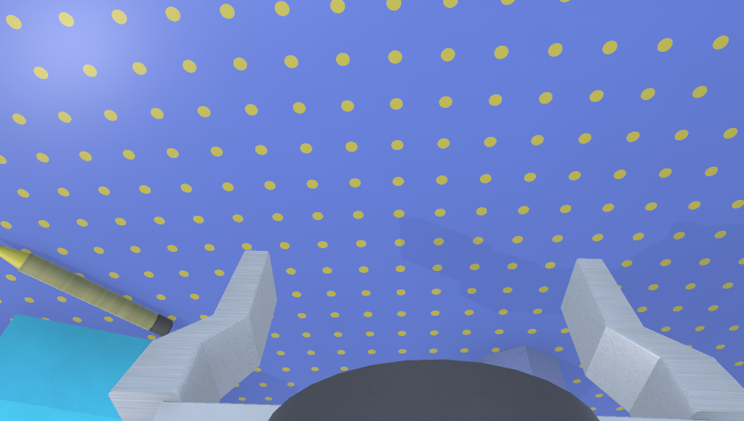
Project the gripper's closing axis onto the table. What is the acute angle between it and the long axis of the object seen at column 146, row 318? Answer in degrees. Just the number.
45
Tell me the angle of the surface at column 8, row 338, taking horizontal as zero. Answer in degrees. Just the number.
90
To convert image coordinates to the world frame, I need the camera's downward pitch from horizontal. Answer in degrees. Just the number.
49
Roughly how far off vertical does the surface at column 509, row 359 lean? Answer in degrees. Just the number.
0
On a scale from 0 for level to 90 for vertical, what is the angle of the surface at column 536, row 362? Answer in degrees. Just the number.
90
